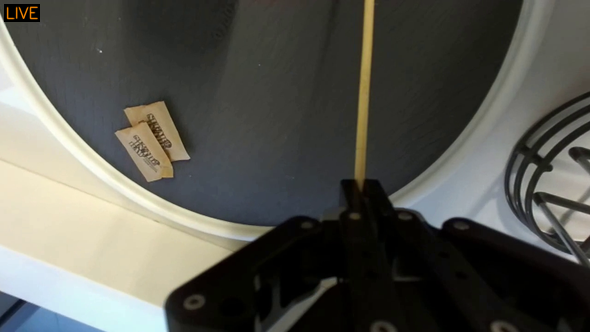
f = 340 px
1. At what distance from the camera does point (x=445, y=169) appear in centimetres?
approx. 28.8 cm
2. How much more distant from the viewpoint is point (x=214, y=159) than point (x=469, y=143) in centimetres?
approx. 6.5 cm
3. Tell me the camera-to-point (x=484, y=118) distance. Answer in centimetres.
approx. 26.1 cm
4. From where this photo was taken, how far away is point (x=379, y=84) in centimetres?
approx. 26.9 cm
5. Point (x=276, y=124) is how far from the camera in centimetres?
approx. 30.5 cm
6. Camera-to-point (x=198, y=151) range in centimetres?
approx. 33.6 cm
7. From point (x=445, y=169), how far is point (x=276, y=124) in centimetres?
approx. 15.2 cm
